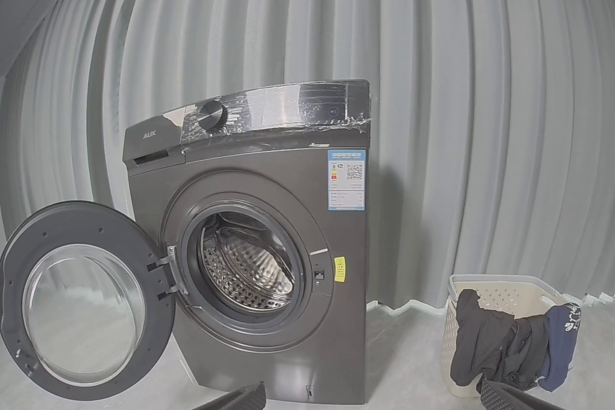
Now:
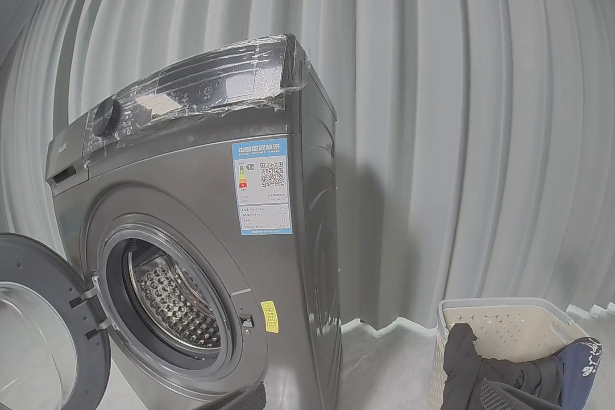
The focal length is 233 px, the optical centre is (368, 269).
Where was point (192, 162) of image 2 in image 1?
[294, 158]
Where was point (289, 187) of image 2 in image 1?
[364, 181]
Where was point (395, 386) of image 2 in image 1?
[412, 352]
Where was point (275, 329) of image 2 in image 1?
[342, 279]
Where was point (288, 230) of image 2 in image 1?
[362, 207]
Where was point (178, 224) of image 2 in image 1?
[275, 201]
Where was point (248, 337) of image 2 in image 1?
[317, 287]
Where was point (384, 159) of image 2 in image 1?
[404, 162]
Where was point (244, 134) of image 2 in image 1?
[336, 144]
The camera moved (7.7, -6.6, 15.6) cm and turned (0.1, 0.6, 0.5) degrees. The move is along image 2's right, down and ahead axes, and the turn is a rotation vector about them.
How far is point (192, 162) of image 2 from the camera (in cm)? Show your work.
Same point in image 1: (294, 158)
Lens distortion: too large to triangulate
Depth by eye ~ 22.6 cm
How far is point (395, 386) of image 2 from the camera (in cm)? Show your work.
Same point in image 1: (412, 352)
Lens distortion: too large to triangulate
Depth by eye ~ 75.4 cm
